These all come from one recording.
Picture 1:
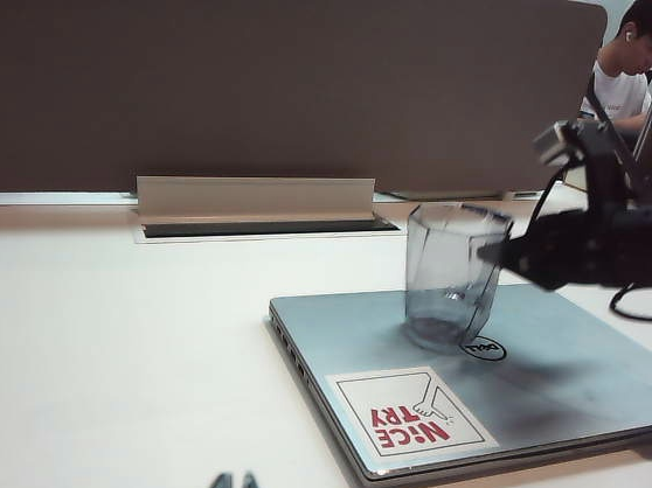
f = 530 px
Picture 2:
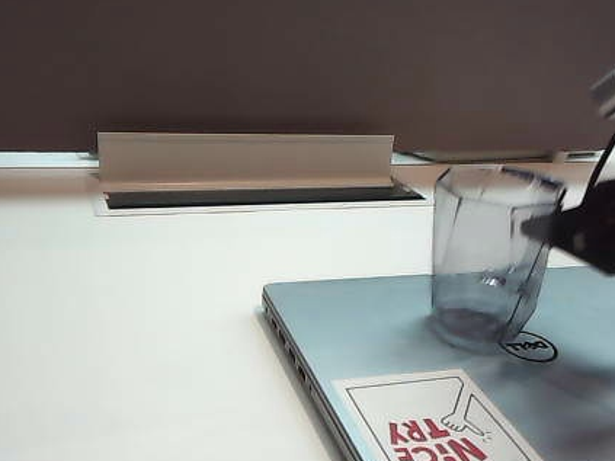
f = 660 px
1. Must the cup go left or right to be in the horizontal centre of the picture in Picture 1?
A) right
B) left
B
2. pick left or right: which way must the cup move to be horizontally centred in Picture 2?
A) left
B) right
A
